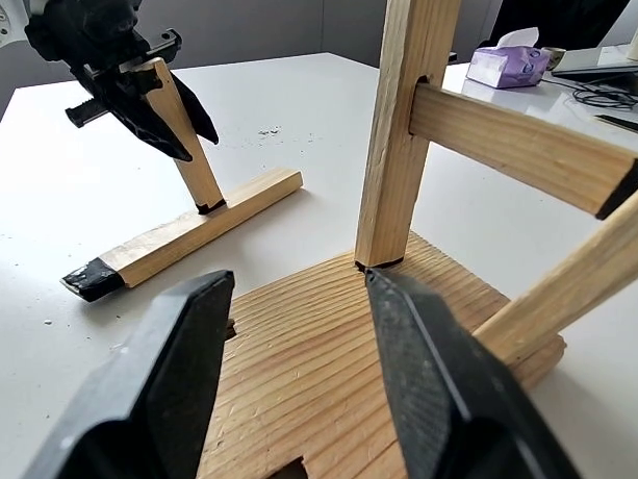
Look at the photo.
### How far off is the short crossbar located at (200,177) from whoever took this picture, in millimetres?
approximately 288 millimetres

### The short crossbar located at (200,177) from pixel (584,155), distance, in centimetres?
approximately 27 centimetres

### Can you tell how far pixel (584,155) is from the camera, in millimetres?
approximately 123 millimetres

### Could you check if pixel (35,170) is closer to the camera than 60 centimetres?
yes

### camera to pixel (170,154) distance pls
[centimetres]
approximately 27 centimetres

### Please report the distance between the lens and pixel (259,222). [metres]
approximately 0.31 metres

